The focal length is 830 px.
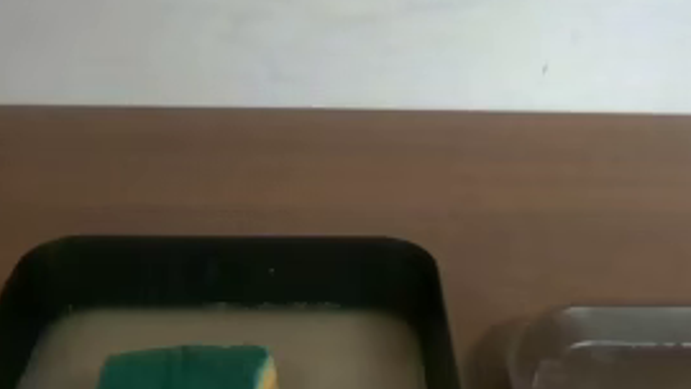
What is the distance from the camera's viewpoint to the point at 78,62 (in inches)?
24.01

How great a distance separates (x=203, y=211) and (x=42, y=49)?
0.211m

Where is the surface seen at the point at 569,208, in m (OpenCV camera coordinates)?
(0.134, 0.009, 0.503)

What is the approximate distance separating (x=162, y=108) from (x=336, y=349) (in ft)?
1.022

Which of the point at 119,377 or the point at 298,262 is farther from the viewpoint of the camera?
the point at 298,262

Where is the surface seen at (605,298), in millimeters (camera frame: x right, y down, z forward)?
(132, 53, 424)

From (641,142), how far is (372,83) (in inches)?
7.69

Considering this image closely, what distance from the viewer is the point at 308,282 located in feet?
1.292

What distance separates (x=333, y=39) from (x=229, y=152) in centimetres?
11.6

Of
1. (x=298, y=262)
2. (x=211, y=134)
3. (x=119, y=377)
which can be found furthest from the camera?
(x=211, y=134)

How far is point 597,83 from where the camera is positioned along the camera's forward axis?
0.618 meters

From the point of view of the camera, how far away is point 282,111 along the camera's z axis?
2.045 ft

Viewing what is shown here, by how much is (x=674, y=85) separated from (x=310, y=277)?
364 mm

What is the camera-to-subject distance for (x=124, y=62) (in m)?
0.610

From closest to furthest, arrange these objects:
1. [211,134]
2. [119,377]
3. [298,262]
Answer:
[119,377] → [298,262] → [211,134]

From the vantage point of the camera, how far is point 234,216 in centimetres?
49.0

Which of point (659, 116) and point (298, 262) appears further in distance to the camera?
point (659, 116)

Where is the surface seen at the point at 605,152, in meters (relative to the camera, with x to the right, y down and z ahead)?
(0.176, -0.029, 0.571)

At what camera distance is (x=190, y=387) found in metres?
0.310

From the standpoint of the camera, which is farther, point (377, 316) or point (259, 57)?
point (259, 57)

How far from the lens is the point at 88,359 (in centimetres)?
36.8

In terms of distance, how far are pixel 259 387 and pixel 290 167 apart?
0.807 ft

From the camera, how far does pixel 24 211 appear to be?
49.1cm
